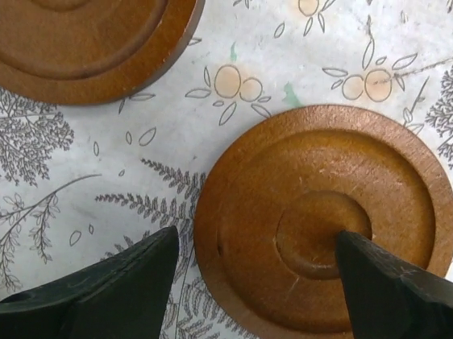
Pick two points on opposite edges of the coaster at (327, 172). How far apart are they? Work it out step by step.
Actual span ≈ 10.8 cm
Edges: (218, 303), (422, 143)
Span in pixels = √((422 − 218)² + (303 − 143)²) = 259 px
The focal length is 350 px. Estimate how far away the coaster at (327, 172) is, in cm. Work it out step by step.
Distance = focal length × actual span ÷ span in pixels = 350 × 10.8 ÷ 259 = 14.6 cm
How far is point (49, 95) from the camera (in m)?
0.133
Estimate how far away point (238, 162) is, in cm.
13.8
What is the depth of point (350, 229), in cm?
14.9
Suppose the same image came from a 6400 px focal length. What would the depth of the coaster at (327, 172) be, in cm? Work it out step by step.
Distance = focal length × actual span ÷ span in pixels = 6400 × 10.8 ÷ 259 = 266.9 cm
